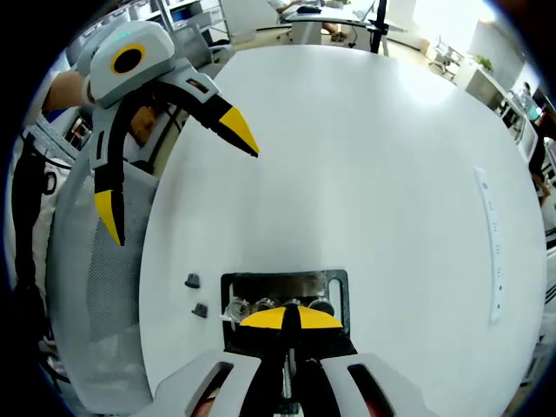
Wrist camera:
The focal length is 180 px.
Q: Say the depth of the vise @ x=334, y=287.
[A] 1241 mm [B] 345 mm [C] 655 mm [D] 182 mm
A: D
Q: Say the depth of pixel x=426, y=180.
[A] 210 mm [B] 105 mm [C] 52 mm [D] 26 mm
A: A
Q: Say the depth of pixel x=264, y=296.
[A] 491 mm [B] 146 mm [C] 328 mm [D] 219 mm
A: B
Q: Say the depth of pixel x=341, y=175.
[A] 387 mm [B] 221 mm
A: B
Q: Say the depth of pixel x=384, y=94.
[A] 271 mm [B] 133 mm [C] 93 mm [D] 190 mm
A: A
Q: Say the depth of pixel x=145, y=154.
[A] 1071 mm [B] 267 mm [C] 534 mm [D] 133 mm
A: A
